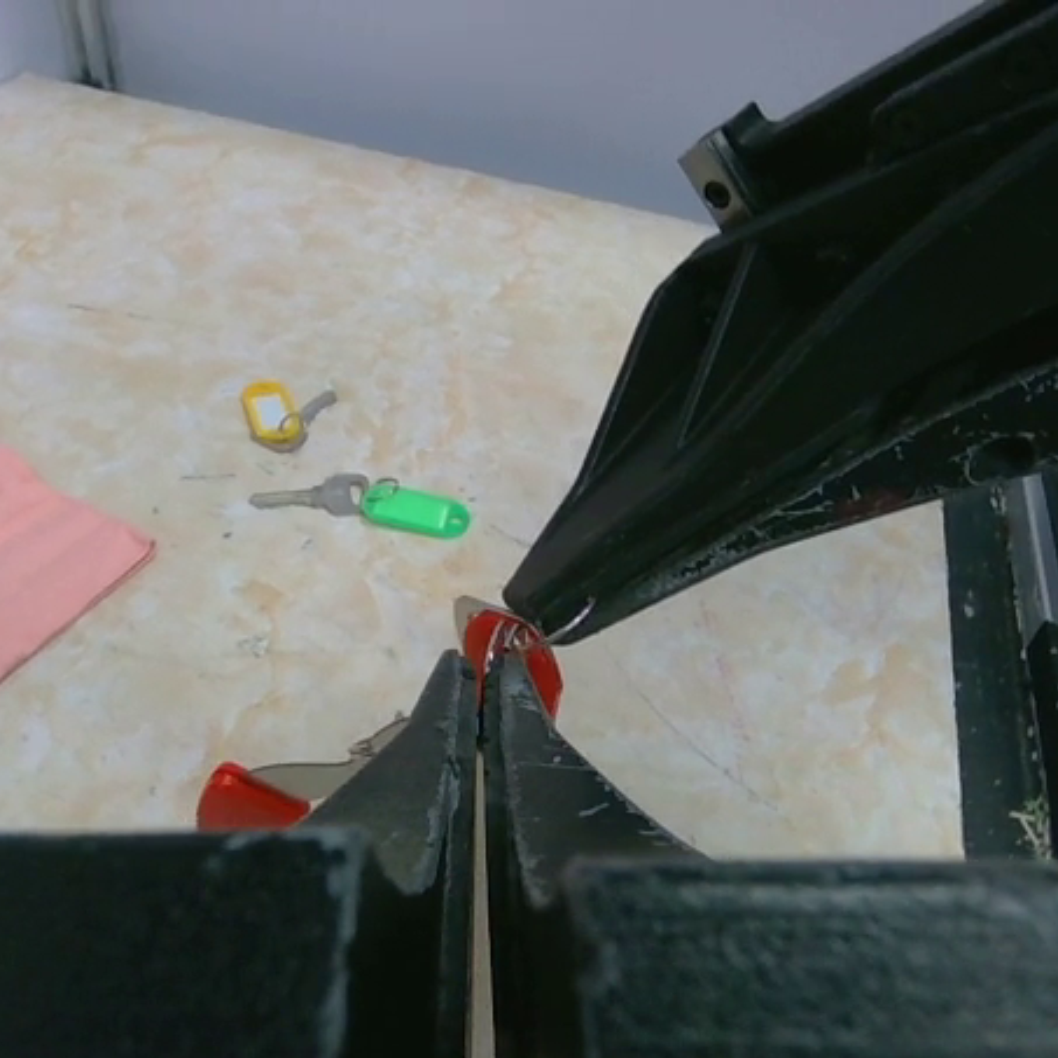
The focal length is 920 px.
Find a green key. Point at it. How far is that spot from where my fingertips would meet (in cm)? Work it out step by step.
Where the fingertips would meet: at (484, 679), depth ≈ 14.9 cm
Green key: at (398, 507), depth ≈ 40.1 cm
Ahead = object depth - fingertip depth = 40.1 - 14.9 = 25.2 cm
Right of the fingertips ≈ -3.6 cm
Down from the fingertips ≈ -4.3 cm
Straight-line distance = sqrt(ahead^2 + right^2 + down^2) = sqrt(25.2^2 + (-3.6)^2 + (-4.3)^2) = 25.8 cm
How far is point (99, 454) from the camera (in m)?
0.41
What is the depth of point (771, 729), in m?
0.34
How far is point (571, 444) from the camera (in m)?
0.45
